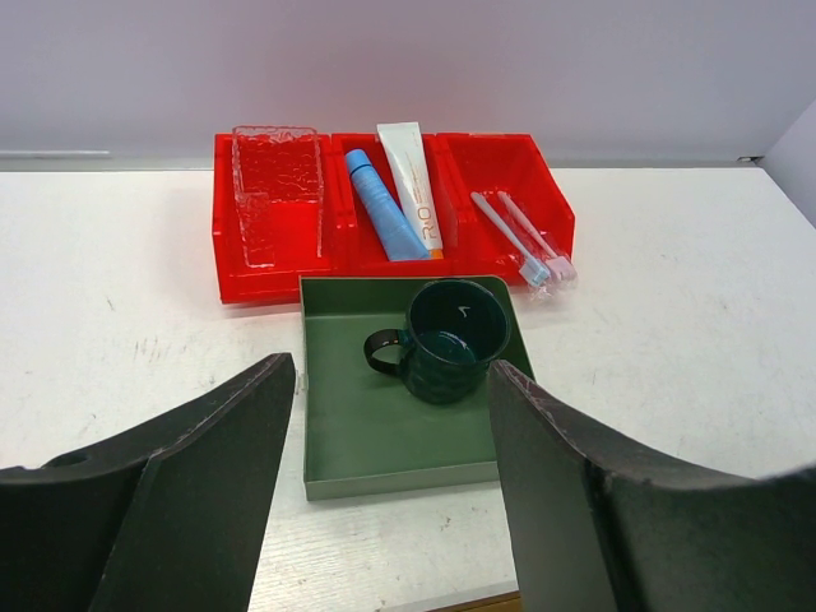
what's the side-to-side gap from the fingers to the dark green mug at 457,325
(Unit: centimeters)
right 5.1

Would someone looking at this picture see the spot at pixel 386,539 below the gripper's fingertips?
yes

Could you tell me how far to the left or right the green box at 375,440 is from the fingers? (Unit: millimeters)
left 23

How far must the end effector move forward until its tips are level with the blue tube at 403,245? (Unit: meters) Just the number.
0.305

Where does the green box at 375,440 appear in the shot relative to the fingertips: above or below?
below

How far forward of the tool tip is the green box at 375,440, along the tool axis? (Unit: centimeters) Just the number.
10.8

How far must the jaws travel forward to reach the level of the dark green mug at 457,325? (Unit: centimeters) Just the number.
21.4

